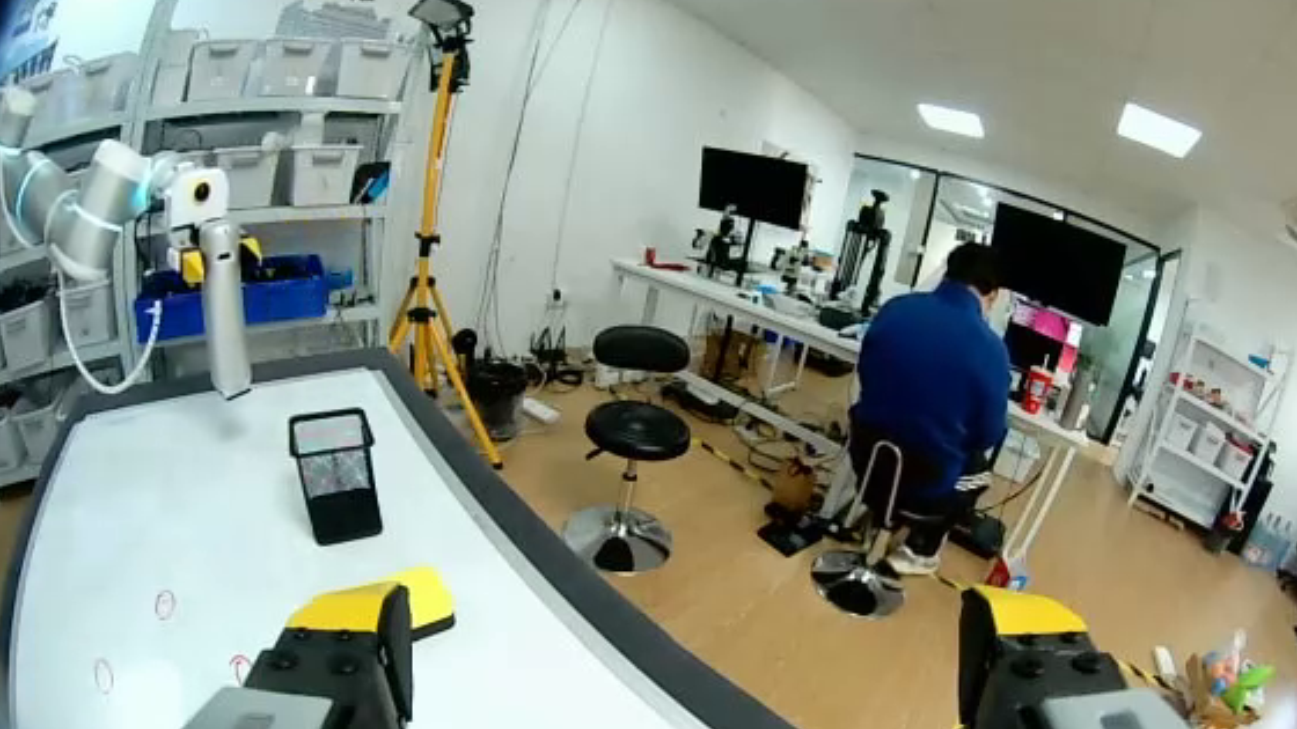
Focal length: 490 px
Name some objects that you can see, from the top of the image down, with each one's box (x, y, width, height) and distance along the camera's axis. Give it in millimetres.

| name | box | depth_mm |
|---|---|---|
| white storage bin | [336, 39, 74, 61] | 1223 |
| yellow tripod | [389, 49, 114, 421] | 1724 |
| white storage bin | [290, 143, 71, 63] | 1312 |
| black monitor | [699, 146, 109, 83] | 2352 |
| black monitor | [991, 204, 135, 120] | 1495 |
| black trash can | [466, 361, 62, 81] | 1897 |
| black mesh pen holder | [290, 407, 92, 139] | 317 |

